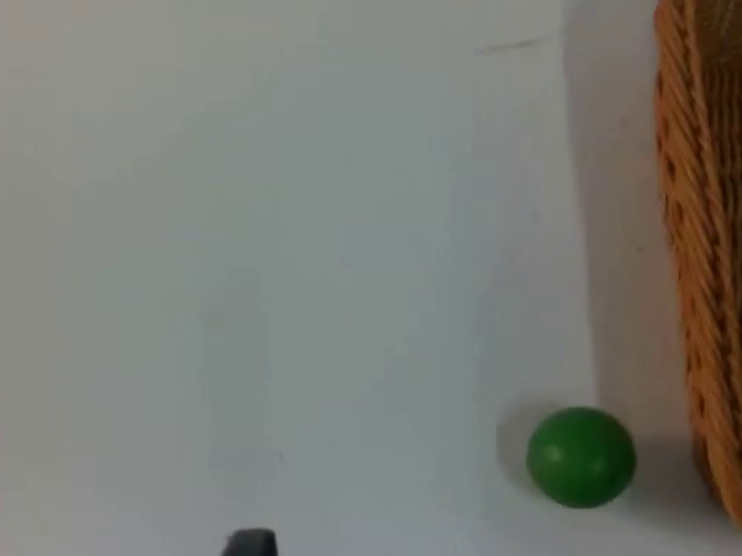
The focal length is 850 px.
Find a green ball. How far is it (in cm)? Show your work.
Pixel: (582, 454)
Endpoints: (545, 493), (616, 422)
Size in pixels = √((616 − 545)² + (493 − 422)²) = 100 px
True size ≈ 4.2 cm
Depth = focal length × true size ÷ size in pixels = 850 × 4.2 ÷ 100 = 35.7 cm
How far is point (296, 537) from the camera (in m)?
0.370
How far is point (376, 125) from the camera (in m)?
0.439
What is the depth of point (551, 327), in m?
0.412
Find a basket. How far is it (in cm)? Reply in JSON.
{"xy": [693, 222], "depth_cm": 38.9}
